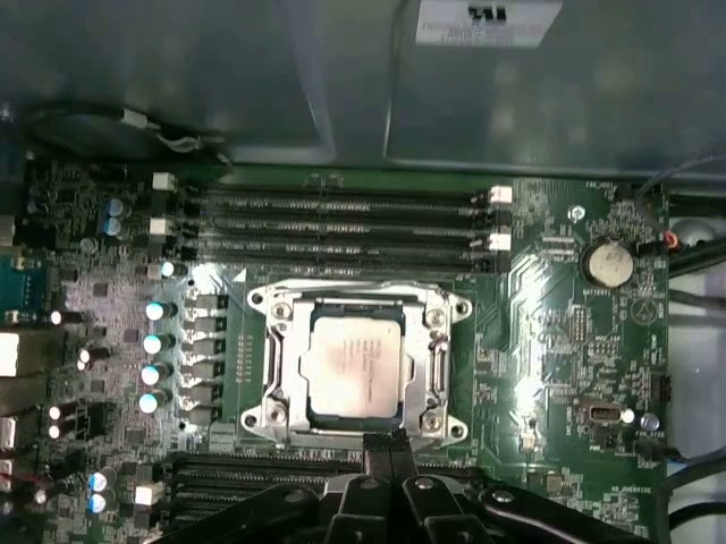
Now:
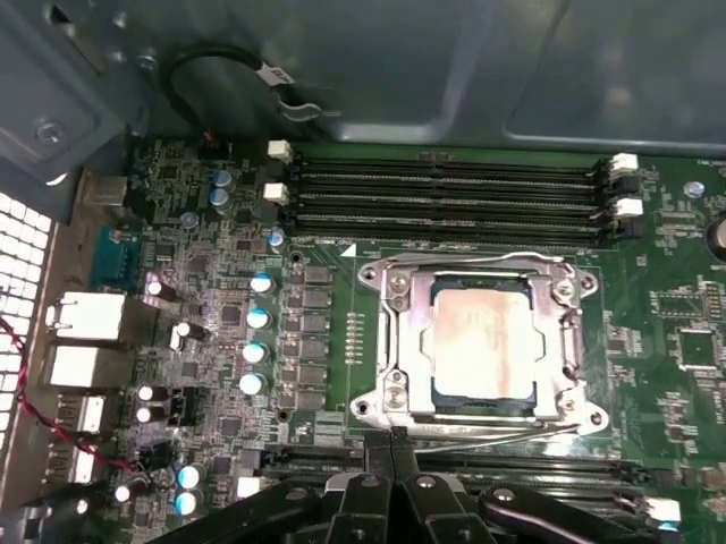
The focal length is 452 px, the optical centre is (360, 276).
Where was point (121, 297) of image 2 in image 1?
[17, 337]
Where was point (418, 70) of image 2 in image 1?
[279, 118]
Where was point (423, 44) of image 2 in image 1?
[273, 103]
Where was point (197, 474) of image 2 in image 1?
[105, 478]
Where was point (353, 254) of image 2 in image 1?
[243, 279]
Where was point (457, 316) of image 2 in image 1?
[334, 342]
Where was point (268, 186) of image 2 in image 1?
[152, 221]
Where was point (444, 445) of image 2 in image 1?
[321, 455]
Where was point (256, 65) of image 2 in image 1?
[118, 115]
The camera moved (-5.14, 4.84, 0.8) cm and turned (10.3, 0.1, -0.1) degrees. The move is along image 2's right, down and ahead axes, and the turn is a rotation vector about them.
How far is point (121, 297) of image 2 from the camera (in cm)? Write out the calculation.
In image 1: (17, 337)
Lens distortion: small
Without the rotation = (17, 337) rotated by (-10.3, -0.1, 0.1) degrees = (1, 422)
Disparity in y = 422 − 297 = 125 px
Pixels from centre = 422 − 276 = 146 px
Depth = (focal length × move down − pixels from centre × move ahead) / disparity = (452 × 4.84 − 146 × 0.8) / 125 = (2187.68 − 116.8) / 125 = 2070.88 / 125 = 16.6 cm
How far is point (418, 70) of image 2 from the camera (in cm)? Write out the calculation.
In image 1: (279, 118)
Lens distortion: small
Without the rotation = (279, 118) rotated by (-10.3, -0.1, 0.1) degrees = (282, 205)
Disparity in x = 282 − 418 = -136 px
Pixels from centre = 282 − 360 = -78 px
Depth = (focal length × move right − pixels from centre × move ahead) / disparity = (452 × (-5.14) − (-78) × 0.8) / (-136) = (-2323.28 − (-62.4)) / (-136) = -2260.88 / (-136) = 16.6 cm
